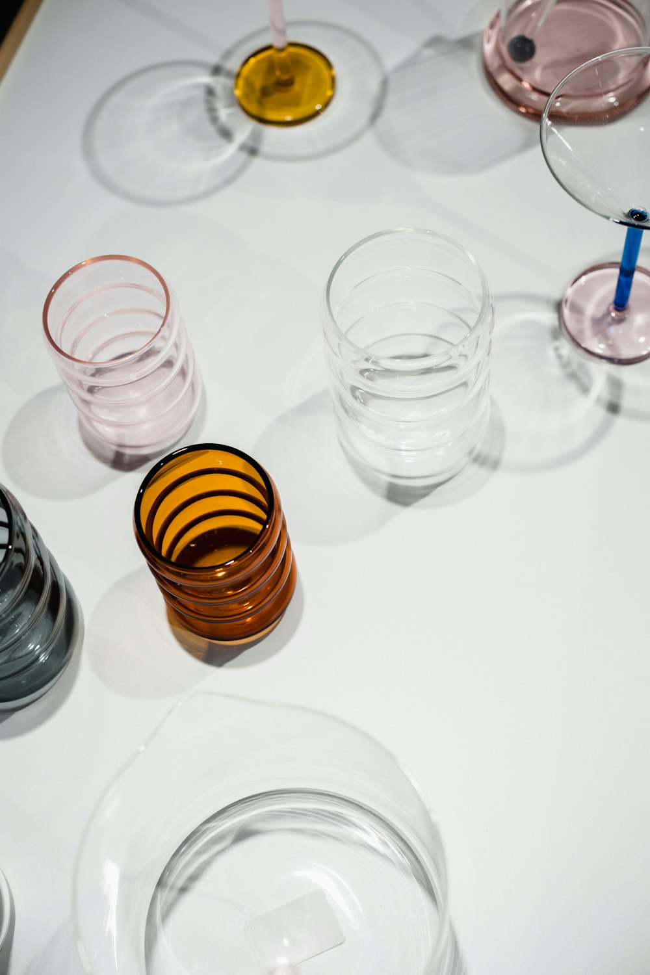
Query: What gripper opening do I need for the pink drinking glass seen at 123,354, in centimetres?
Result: About 7.1 cm
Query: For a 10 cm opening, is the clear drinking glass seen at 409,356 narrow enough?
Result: Yes
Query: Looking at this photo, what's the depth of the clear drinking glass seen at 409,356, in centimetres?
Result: About 83.7 cm
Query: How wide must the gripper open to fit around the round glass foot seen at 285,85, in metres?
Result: About 0.062 m
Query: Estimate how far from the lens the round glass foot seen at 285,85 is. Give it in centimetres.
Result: About 93.2 cm
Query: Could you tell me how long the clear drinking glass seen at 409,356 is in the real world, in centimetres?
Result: About 13.8 cm
